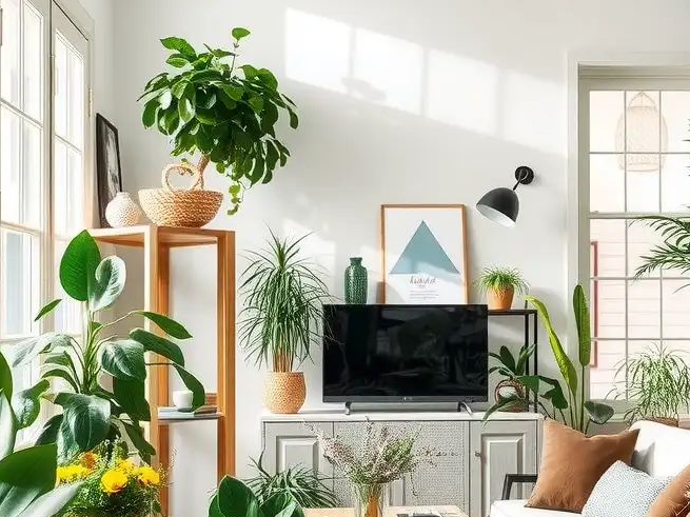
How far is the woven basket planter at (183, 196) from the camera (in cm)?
525.4
